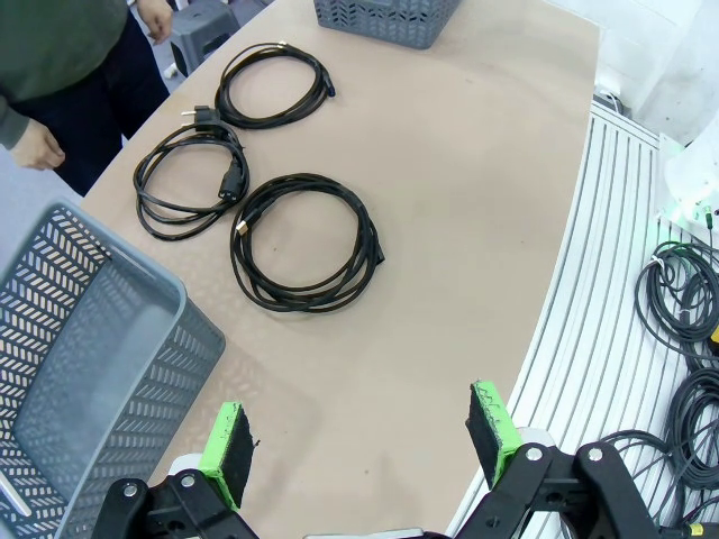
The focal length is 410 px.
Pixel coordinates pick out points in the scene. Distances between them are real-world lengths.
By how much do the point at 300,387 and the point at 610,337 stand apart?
0.475 metres

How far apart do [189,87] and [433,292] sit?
482 mm

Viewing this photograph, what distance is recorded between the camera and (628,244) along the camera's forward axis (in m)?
0.597

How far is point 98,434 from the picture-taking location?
360mm

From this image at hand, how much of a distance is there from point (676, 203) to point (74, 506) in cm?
96.7

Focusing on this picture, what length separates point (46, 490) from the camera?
31.1 centimetres

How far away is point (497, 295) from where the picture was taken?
16.45 inches

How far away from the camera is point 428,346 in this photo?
39.9 cm

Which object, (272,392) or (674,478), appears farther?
(674,478)

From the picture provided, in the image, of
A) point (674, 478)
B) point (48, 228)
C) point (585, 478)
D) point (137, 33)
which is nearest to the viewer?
point (585, 478)

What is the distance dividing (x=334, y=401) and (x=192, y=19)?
1.715 meters

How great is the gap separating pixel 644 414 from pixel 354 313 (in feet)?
1.605

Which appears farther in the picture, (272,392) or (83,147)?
(83,147)

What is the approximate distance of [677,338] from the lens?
20.46 inches

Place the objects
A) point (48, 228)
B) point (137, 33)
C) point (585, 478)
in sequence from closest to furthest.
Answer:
point (585, 478), point (48, 228), point (137, 33)

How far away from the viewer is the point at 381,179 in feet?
1.557

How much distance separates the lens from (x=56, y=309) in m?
0.387

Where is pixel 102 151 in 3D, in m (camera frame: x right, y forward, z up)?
(-0.588, 0.776, 0.284)

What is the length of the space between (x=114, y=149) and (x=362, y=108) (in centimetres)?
65.6

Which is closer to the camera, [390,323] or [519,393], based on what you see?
[390,323]

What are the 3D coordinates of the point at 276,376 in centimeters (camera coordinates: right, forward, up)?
(-8.1, 39.0, -10.1)

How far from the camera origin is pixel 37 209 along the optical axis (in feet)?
4.905

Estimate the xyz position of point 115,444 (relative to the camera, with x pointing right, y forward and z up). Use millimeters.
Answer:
(-195, 265, -136)
